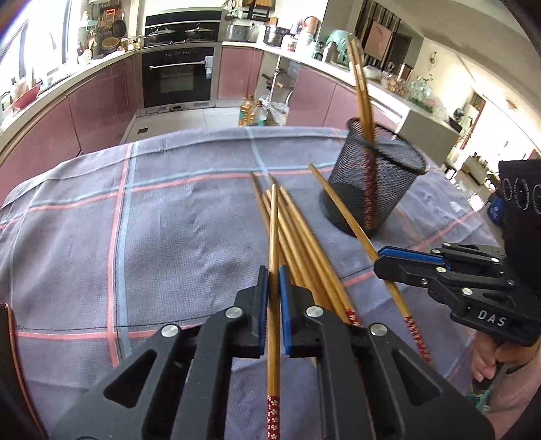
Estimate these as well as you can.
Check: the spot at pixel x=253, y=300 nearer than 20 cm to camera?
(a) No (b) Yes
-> b
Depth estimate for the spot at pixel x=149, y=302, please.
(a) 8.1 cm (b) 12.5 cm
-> b
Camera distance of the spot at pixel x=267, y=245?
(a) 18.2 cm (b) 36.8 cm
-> a
